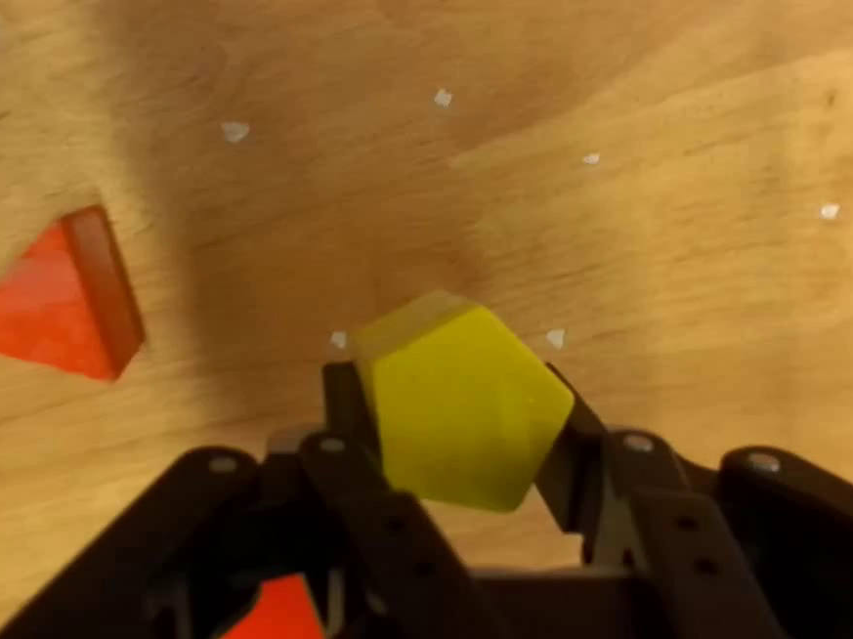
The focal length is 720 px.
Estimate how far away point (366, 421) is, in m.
0.141
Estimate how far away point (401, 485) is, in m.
0.140
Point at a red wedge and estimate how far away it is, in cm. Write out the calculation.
Position in the image: (45, 304)
Edges: (14, 262), (124, 368)
Span in the image = √((124 - 14)² + (368 - 262)²) = 153 px
Actual span ≈ 4.3 cm
Depth = focal length × actual span / span in the image = 720 × 4.3 / 153 = 20.2 cm
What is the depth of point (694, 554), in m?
0.090
